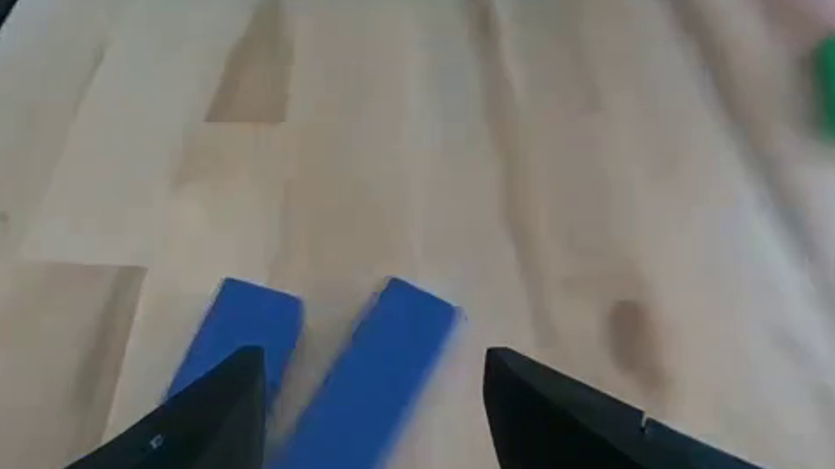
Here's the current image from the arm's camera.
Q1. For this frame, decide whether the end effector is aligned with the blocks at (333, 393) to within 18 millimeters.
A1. no

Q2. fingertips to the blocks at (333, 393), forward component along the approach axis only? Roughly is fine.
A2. approx. 3 centimeters

